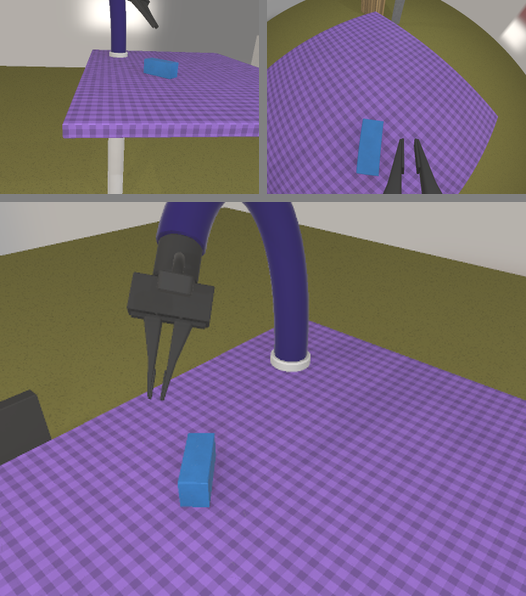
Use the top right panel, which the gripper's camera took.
How far does point <437, 168> sit from the block at <369, 147>? I need it in m. Number only.
0.179
How far does point <333, 179> sit from point <400, 108>? I need it in m. Number only.
0.247
How far does point <409, 118> sit from point <375, 10>? I need it in m. Number only.
2.253
How far does point <469, 161> sit from point <385, 61>? I need it in m. Number only.
0.401
how about the block at <369, 147>, is it farther than 0.1 m from the camera
yes
In this image, is point <437, 168> over 0.11 m away from the camera?
yes
